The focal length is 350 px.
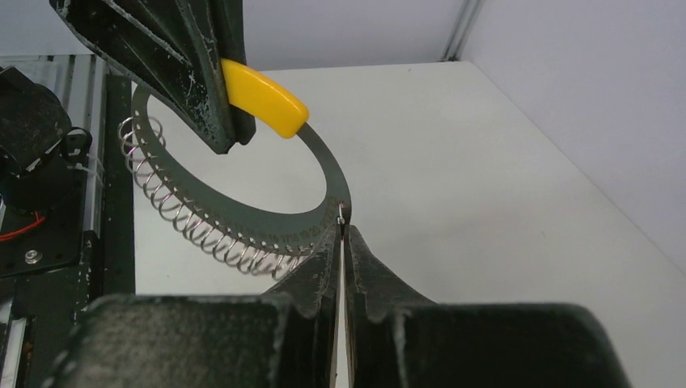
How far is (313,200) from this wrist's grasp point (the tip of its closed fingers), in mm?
322

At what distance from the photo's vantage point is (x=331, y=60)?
75.0 centimetres

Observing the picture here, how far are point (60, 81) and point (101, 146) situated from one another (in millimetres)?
159

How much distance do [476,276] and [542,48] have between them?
18.48 inches

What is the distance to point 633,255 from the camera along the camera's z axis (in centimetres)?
50.4

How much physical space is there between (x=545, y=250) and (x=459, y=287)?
157mm

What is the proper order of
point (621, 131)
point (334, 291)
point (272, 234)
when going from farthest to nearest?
point (621, 131), point (272, 234), point (334, 291)

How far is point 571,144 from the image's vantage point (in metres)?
0.619

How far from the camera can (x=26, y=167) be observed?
0.319 metres

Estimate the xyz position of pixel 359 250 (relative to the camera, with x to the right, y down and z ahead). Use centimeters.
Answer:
(0.4, 1.8, 11.5)

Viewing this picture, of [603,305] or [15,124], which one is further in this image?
[603,305]

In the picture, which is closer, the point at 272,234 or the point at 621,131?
the point at 272,234

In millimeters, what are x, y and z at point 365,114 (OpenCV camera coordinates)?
(33, -140, 610)

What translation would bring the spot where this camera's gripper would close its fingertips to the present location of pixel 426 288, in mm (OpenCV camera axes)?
(98, 95, 265)

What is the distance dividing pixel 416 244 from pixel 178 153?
1.136ft

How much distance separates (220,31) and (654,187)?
63.6cm

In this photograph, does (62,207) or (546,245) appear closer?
(62,207)

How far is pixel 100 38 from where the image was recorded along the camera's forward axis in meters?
0.142

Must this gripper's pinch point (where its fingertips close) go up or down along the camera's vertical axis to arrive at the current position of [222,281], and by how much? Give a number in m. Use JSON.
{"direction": "down", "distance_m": 0.078}

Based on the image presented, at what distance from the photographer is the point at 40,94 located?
32.1cm

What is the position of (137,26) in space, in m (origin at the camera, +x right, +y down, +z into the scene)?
(-0.083, -0.067, 0.137)

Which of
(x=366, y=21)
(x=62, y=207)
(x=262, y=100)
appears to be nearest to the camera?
(x=262, y=100)

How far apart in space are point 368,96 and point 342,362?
594mm

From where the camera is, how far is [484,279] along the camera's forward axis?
1.431 ft

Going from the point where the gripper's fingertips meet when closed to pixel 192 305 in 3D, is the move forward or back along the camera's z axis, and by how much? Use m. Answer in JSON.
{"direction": "back", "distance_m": 0.117}

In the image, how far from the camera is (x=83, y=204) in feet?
1.310

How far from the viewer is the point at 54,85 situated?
519 mm
